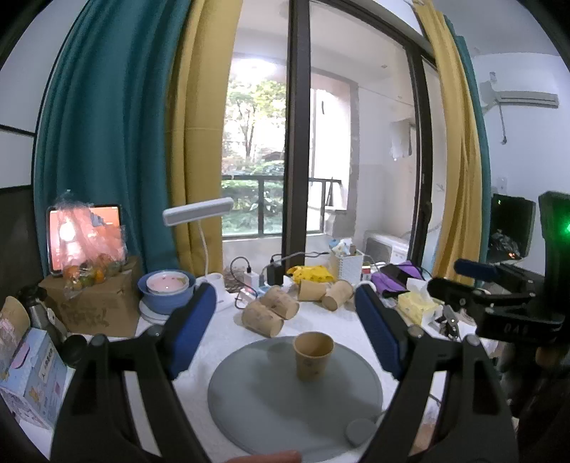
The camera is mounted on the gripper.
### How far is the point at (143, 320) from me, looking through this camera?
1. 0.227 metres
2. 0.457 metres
2.

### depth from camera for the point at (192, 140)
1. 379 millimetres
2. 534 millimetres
2.

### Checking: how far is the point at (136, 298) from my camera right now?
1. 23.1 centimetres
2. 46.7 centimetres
2.

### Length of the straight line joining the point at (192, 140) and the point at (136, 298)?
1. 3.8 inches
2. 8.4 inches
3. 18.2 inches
3.

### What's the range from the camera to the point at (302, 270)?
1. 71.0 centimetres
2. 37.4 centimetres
1.

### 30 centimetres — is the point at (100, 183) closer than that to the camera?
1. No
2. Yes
1.

